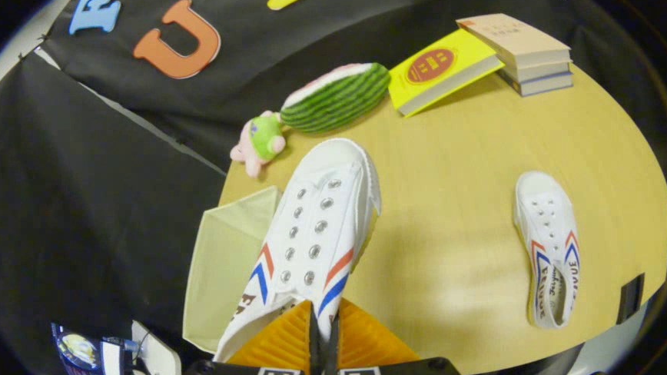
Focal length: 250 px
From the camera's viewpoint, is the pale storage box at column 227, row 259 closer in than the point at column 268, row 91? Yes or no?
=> yes
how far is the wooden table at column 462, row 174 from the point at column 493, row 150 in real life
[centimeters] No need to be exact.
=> roughly 8 centimeters
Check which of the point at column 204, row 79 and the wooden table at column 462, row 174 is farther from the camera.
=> The farther one is the point at column 204, row 79.
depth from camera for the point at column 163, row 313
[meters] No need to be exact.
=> Somewhere near 0.80 meters.
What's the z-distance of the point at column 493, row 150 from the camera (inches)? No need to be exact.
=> Looks like 15 inches.
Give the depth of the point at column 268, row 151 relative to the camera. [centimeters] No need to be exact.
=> 66 centimeters, roughly.
